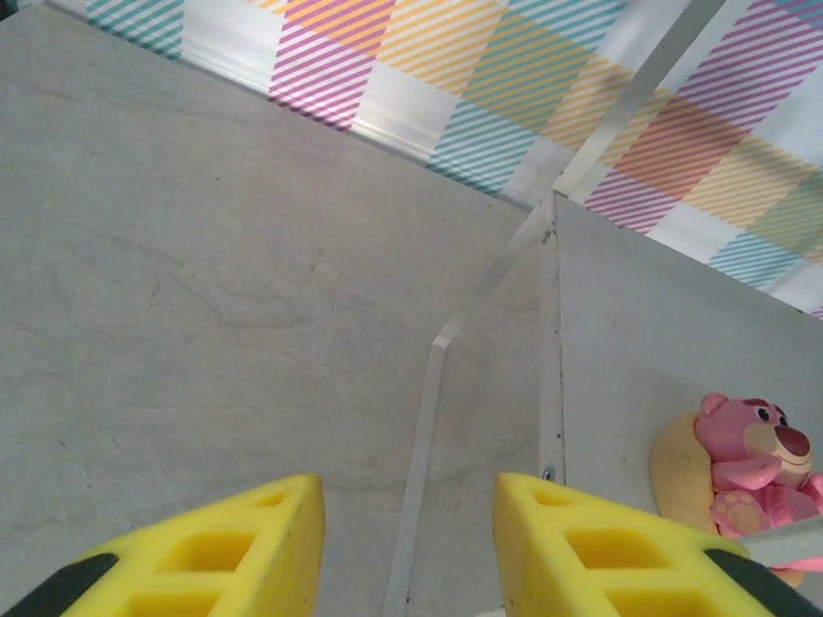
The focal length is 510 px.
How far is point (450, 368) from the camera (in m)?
0.387
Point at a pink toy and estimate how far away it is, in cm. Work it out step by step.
Location: (767, 487)
Opposite edges: (711, 467), (811, 448)
Size in the image = √((811 - 711)² + (467 - 448)²) = 102 px
Real size ≈ 3.3 cm
Depth = focal length × real size / size in the image = 510 × 3.3 / 102 = 16.5 cm
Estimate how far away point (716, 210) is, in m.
0.542
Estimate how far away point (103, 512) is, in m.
0.250
